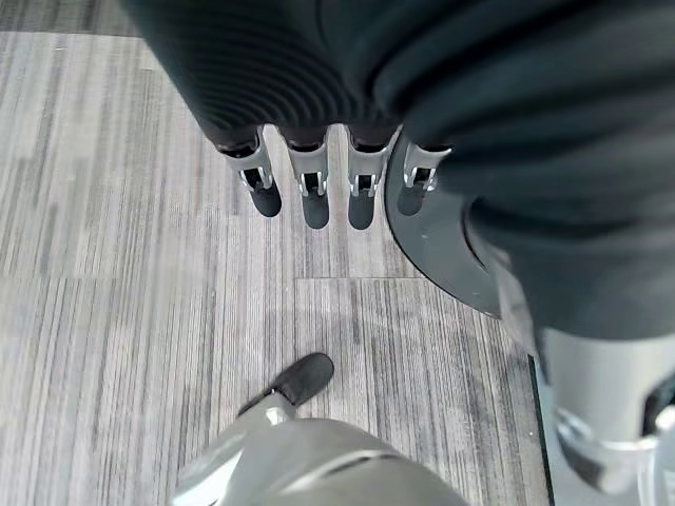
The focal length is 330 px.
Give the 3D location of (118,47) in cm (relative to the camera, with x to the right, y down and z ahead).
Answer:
(-46.5, -46.0, 67.6)

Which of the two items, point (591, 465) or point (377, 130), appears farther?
point (591, 465)

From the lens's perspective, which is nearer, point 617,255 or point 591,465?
point 617,255

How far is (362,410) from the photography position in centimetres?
59.9

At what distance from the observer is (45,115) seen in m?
0.634

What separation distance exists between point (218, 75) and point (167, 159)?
2.237ft

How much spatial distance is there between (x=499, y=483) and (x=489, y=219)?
685 mm

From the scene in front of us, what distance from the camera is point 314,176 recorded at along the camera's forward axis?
15.7cm

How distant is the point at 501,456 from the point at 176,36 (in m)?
0.742

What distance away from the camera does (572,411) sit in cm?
11.3

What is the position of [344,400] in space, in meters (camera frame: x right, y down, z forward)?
(-0.001, 0.233, 0.599)

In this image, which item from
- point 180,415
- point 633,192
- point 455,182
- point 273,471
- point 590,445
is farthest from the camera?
point 180,415

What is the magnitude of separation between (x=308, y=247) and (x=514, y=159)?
591 mm

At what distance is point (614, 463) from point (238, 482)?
0.617 feet

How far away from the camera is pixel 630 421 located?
0.347ft

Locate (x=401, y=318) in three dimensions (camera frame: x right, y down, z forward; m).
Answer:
(0.111, 0.093, 0.651)

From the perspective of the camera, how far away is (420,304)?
0.664 metres

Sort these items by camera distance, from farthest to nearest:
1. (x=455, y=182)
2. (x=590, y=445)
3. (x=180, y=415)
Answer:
1. (x=180, y=415)
2. (x=590, y=445)
3. (x=455, y=182)

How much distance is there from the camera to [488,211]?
0.302 ft

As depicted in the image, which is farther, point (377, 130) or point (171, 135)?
point (171, 135)

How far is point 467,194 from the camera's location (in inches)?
3.72

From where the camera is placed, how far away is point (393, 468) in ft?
0.462

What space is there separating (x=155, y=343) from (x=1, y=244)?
33.7cm
